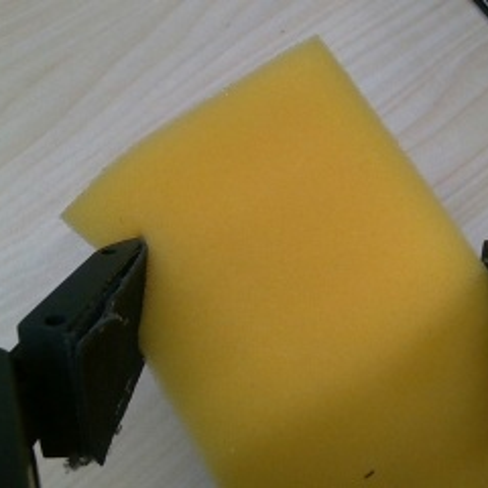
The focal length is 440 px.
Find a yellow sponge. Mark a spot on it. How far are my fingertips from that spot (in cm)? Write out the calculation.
Where the fingertips would meet: pixel (316, 273), depth ≈ 11.4 cm
Yellow sponge: pixel (322, 328), depth ≈ 9.3 cm
Ahead = object depth − fingertip depth = 9.3 − 11.4 = -2.1 cm
Right of the fingertips ≈ 0.0 cm
Down from the fingertips ≈ 1.0 cm
Straight-line distance = √(ahead² + right² + down²) = √((-2.1)² + 0.0² + 1.0²) = 2.3 cm
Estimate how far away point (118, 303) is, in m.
0.080
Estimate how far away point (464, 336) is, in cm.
9.0
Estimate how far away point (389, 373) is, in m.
0.089
